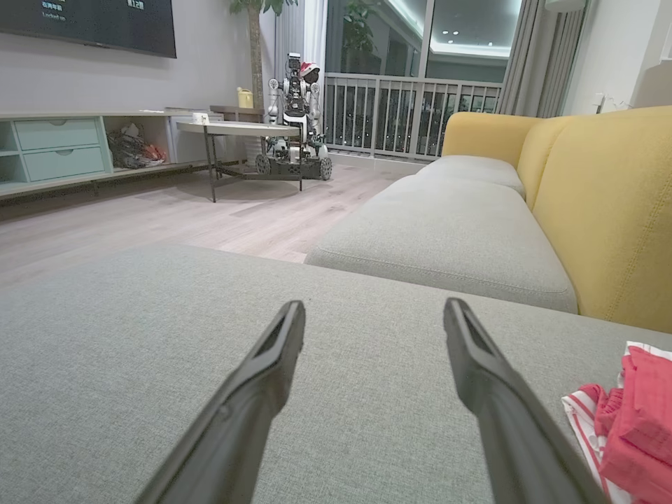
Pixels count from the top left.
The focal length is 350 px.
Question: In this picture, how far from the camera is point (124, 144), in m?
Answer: roughly 2.552m

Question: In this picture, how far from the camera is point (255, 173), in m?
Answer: roughly 3.042m

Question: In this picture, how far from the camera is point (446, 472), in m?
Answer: roughly 0.229m

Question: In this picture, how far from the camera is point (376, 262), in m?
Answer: roughly 0.691m

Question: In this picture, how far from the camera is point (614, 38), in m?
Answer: roughly 1.834m

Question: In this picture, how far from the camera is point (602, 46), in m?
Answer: roughly 2.101m

